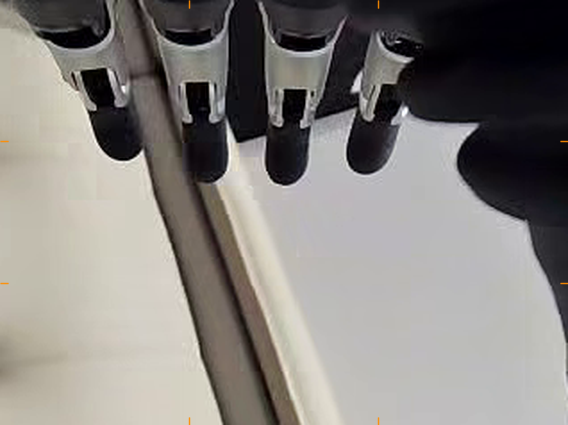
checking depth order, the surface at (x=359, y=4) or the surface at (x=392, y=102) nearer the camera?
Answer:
surface at (x=359, y=4)
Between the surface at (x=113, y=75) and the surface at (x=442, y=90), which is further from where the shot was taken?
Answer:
surface at (x=113, y=75)
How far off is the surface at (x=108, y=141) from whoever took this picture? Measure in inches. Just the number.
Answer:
6.8
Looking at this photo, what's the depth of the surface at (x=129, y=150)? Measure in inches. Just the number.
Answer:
7.1
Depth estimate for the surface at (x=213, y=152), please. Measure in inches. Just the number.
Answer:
7.9
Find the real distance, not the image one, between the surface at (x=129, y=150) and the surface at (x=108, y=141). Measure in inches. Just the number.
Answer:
0.4
